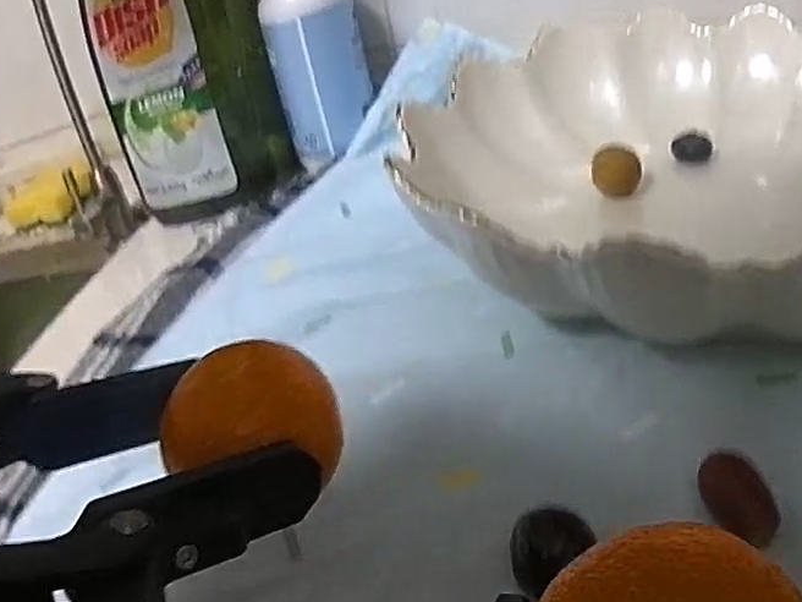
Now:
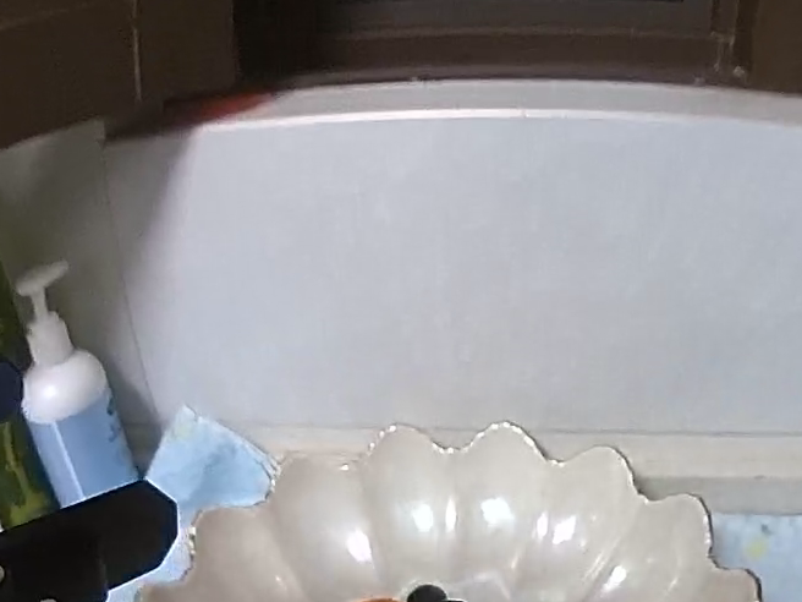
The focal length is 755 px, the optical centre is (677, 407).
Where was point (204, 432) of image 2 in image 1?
[451, 36]
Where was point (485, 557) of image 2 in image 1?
[749, 108]
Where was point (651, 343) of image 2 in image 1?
out of view
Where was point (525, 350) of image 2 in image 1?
out of view
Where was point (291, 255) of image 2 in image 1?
out of view
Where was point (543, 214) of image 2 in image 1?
out of view
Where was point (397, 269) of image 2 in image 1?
out of view
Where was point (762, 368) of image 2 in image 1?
out of view
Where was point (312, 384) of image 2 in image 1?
out of view
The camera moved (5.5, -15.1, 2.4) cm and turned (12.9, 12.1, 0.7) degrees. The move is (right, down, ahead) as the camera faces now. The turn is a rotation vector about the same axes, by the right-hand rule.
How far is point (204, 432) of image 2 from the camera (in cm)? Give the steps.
Same point in image 1: (451, 36)
Lens distortion: too large to triangulate
Depth by eye ~ 39.6 cm
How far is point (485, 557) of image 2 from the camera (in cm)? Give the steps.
Same point in image 1: (749, 108)
Lens distortion: too large to triangulate
Depth by eye ~ 40.4 cm
